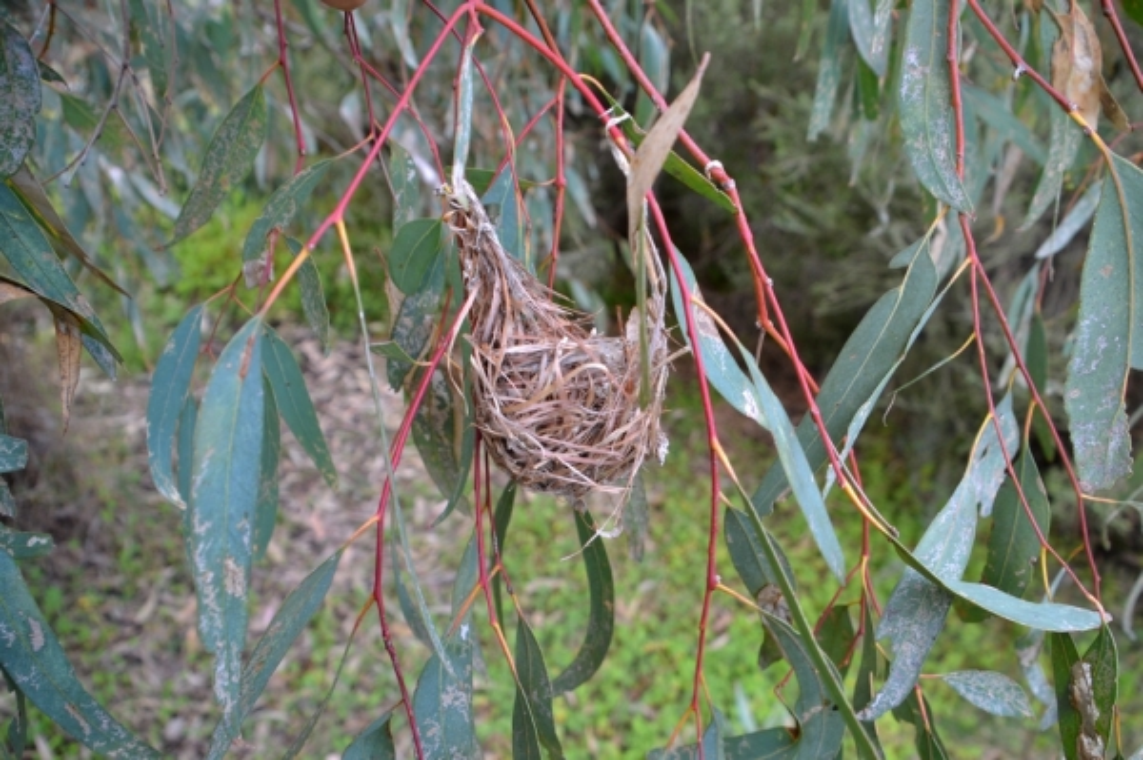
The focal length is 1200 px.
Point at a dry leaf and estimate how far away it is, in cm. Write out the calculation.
Position in the image: (658, 149)
Endpoints: (627, 239), (705, 54)
Size in pixels = √((705 − 627)² + (239 − 54)²) = 201 px
Physical size ≈ 6.3 cm
Depth = focal length × physical size ÷ size in pixels = 1200 × 6.3 ÷ 201 = 37.6 cm
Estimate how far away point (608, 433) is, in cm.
55.1
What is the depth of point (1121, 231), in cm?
53.9
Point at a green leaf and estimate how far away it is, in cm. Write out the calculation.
Position in the image: (227, 505)
Endpoints: (227, 726), (254, 319)
Size in pixels = √((254 − 227)² + (726 − 319)²) = 408 px
Physical size ≈ 14.8 cm
Depth = focal length × physical size ÷ size in pixels = 1200 × 14.8 ÷ 408 = 43.5 cm
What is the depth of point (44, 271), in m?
0.510
